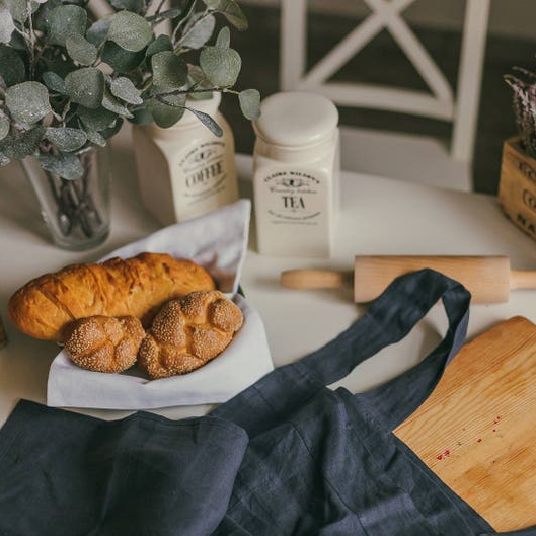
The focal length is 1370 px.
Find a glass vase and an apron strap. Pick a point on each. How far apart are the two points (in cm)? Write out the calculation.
Glass vase: pixel (75, 201), depth ≈ 181.1 cm
Apron strap: pixel (361, 349), depth ≈ 170.8 cm
Offset in the image plane ≈ 42.0 cm
Depth offset = 181.1 - 170.8 = 10.3 cm
Straight-line distance = sqrt(offset in the image plane^2 + depth offset^2) = sqrt(42.0^2 + 10.3^2) = 43.2 cm
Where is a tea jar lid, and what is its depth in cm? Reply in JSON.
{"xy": [296, 119], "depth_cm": 173.3}
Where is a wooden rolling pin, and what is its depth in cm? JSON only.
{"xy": [457, 268], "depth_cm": 174.6}
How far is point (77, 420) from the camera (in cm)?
162.3
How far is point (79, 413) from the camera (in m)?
1.64
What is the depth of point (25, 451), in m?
1.59
